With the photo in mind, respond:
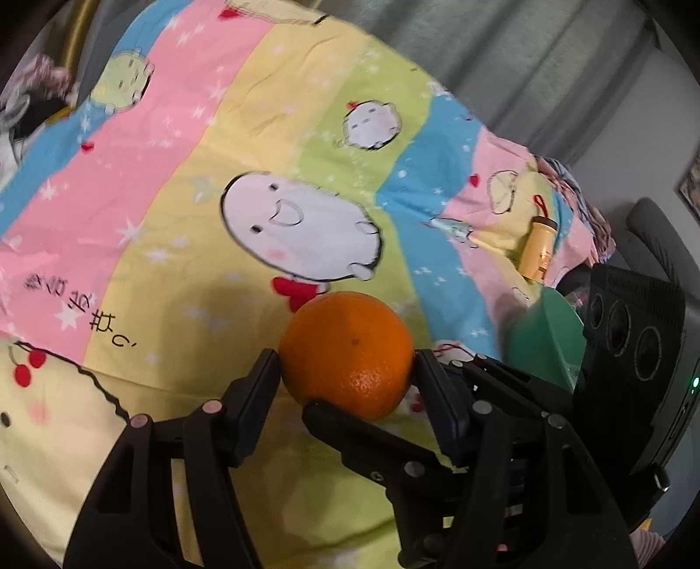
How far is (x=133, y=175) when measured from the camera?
16.1 cm

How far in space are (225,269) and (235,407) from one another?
0.116 metres

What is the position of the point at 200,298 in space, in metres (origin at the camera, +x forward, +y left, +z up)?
(0.146, 0.092, -0.007)

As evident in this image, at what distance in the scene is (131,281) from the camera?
12.2 cm

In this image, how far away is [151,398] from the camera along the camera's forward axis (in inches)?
3.80

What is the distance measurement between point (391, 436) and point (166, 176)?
253 millimetres

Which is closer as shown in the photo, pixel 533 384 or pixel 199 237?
pixel 533 384

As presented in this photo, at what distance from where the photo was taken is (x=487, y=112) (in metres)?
0.735

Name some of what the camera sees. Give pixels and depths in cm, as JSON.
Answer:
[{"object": "tan bottle", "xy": [540, 252], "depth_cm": 45.9}, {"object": "green bowl", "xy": [543, 342], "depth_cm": 21.6}]

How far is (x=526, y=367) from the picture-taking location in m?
0.229

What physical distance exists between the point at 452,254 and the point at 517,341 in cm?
15.8

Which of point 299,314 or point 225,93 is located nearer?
point 299,314

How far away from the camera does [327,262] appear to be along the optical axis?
22.3cm

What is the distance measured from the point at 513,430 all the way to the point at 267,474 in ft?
0.370

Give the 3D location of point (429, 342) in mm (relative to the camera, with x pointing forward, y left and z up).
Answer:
(225, -69, -50)

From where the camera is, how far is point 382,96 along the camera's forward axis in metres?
0.287

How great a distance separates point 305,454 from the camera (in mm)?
122

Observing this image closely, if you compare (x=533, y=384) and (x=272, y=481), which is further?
(x=533, y=384)
